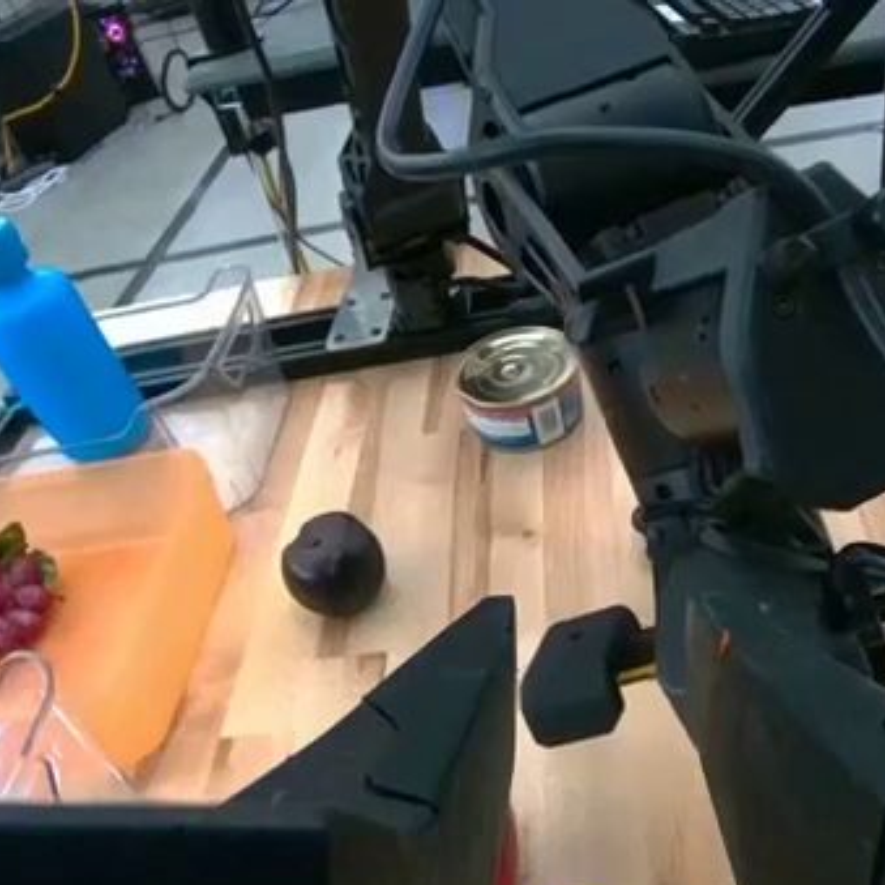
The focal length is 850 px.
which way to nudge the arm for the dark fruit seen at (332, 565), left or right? left
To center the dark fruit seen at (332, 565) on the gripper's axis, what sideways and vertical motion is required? 4.7 inches left; 5.8 inches down
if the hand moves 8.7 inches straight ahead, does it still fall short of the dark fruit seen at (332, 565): yes
